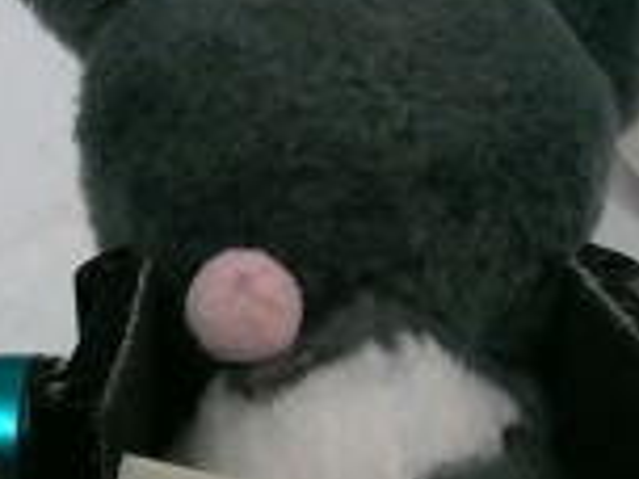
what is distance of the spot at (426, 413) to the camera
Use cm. 7.4cm
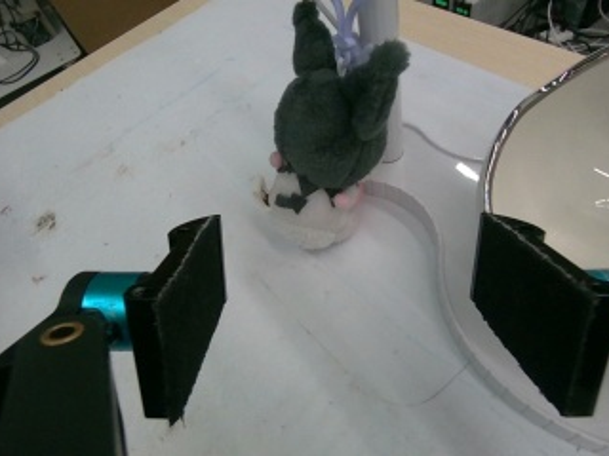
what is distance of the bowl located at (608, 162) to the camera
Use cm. 19.7cm
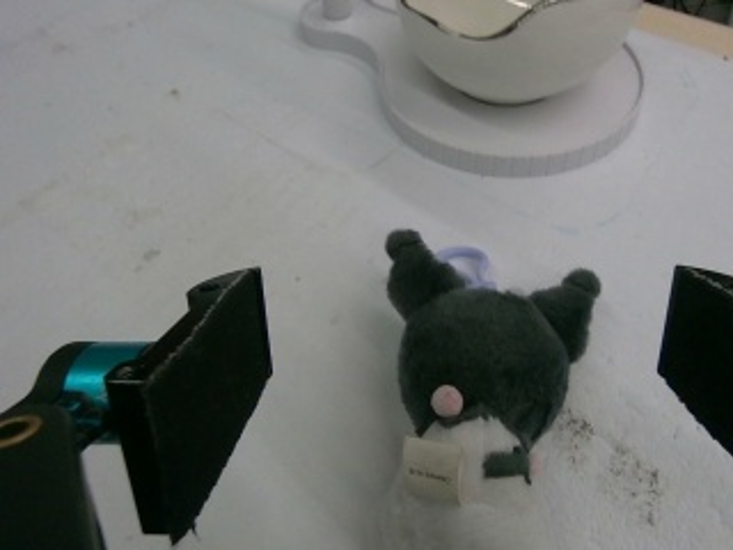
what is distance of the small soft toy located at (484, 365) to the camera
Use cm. 15.9cm
